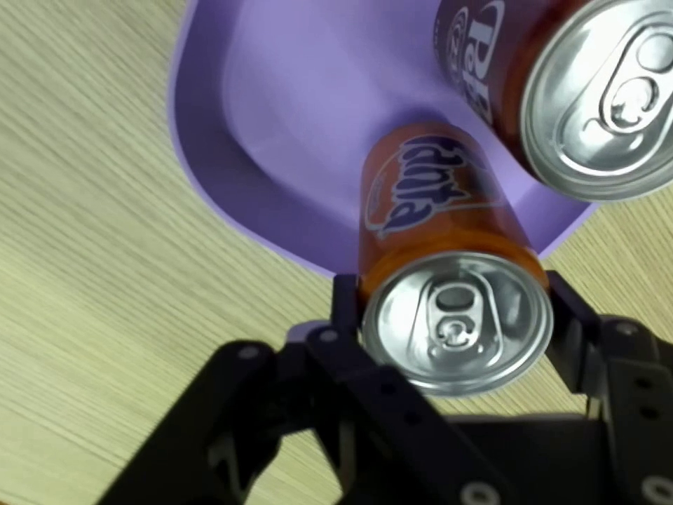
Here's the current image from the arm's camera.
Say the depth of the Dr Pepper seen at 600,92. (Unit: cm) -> 11.8cm.
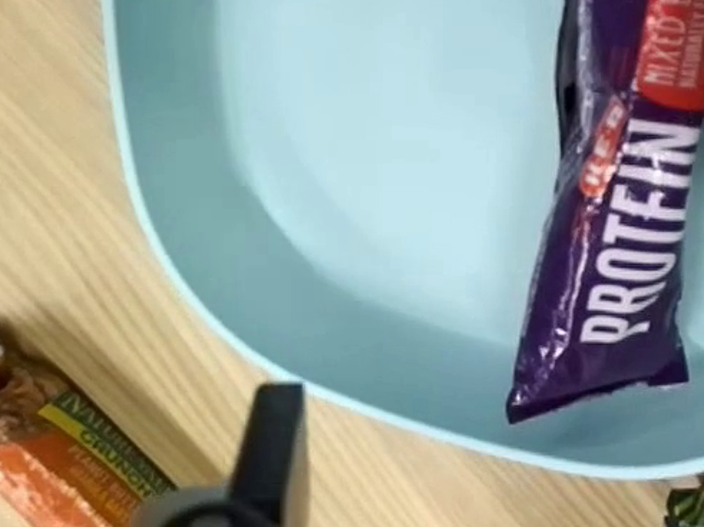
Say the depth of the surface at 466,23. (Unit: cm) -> 25.0cm.
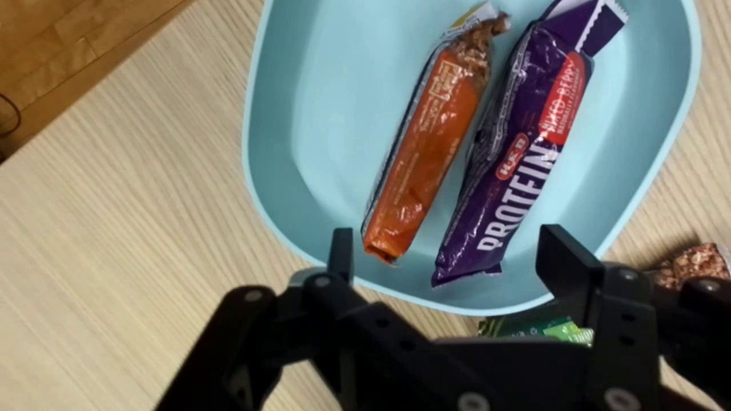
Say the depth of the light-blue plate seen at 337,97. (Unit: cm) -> 22.1cm.
